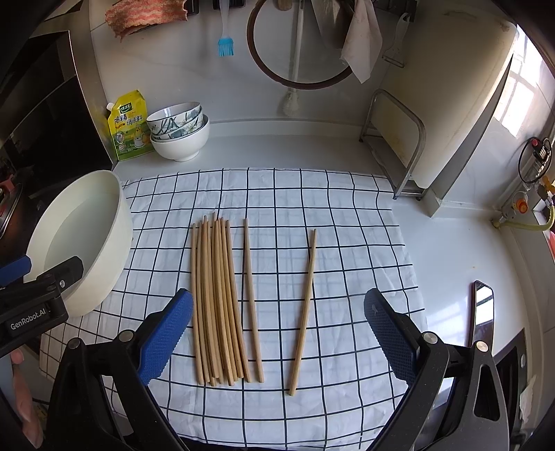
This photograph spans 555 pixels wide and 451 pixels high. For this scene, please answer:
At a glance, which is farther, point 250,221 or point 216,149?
point 216,149

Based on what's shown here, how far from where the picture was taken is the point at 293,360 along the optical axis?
222mm

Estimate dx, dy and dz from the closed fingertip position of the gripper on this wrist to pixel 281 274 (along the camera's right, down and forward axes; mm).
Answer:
(2, 15, 157)

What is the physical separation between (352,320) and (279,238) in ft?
0.516

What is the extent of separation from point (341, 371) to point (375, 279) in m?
0.139

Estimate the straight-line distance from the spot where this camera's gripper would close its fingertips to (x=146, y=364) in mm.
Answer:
89

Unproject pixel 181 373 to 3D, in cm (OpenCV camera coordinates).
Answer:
(-11.9, 16.8, 20.1)

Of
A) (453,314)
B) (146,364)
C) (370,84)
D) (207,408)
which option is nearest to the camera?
(146,364)

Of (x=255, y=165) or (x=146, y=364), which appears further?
(x=255, y=165)

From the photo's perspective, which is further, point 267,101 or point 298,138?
point 298,138

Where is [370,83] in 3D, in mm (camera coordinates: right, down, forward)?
(212, -354, 365)

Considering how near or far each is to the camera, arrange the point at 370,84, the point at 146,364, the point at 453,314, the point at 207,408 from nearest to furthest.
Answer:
the point at 146,364 → the point at 207,408 → the point at 453,314 → the point at 370,84

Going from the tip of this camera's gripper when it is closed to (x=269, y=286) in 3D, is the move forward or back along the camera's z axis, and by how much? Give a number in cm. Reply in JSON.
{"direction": "forward", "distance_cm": 14.6}

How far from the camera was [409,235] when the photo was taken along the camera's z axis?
0.331 m

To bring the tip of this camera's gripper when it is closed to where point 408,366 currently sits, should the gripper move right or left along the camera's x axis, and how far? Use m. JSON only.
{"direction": "right", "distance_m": 0.047}

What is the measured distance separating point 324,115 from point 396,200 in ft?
0.869

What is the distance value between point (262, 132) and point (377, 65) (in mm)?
327

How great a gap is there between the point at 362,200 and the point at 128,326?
0.433m

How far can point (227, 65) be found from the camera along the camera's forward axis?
33.6 cm

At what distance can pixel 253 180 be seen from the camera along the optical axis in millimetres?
362

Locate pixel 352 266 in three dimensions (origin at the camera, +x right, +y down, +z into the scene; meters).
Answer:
(0.106, 0.044, 0.293)

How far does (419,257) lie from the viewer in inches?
12.04

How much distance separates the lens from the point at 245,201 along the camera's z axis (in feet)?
1.163

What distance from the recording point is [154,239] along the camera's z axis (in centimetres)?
30.5

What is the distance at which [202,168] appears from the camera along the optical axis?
40.8 cm

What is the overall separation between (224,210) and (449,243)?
1.425 ft

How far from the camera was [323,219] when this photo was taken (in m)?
0.341
